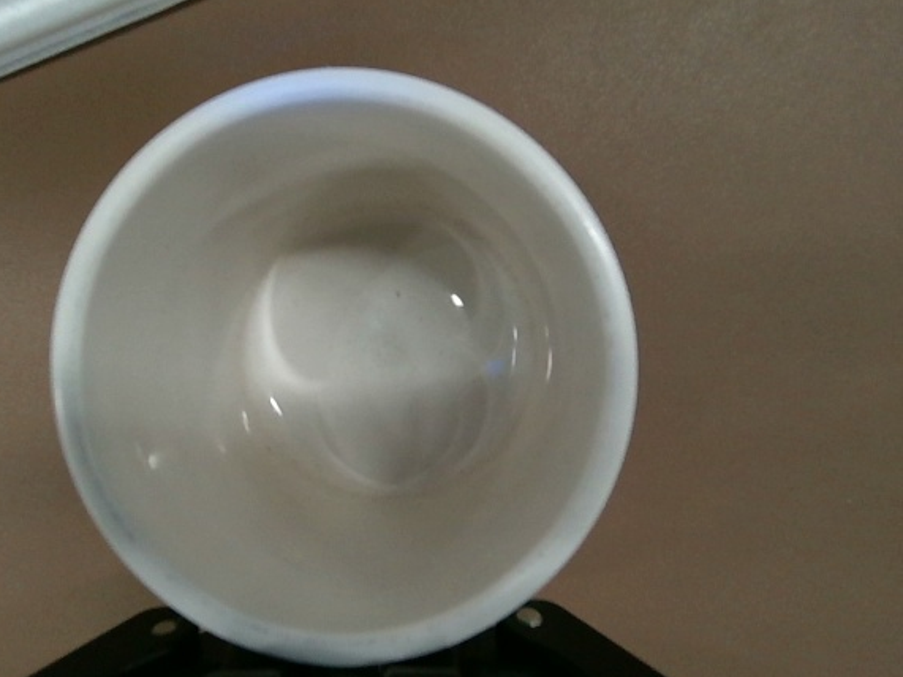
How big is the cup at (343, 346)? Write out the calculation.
Physical span ≈ 9.3 cm
Edges: (343, 68), (343, 665)
Apparent span = 665 − 68 = 597 px
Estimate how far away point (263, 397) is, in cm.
17.2
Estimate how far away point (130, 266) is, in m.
0.107
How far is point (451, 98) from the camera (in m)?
0.103
